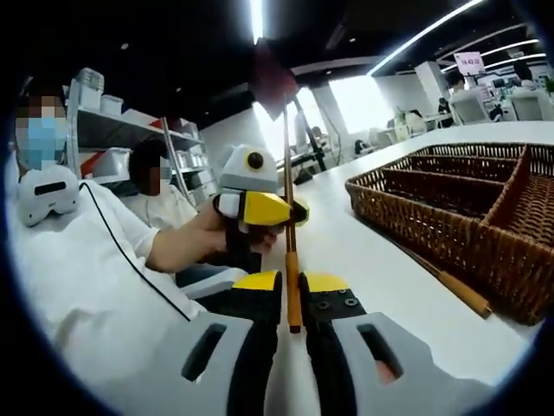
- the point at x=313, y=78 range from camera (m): 4.17
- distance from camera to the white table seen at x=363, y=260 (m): 0.17
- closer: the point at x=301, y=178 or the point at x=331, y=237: point at x=331, y=237
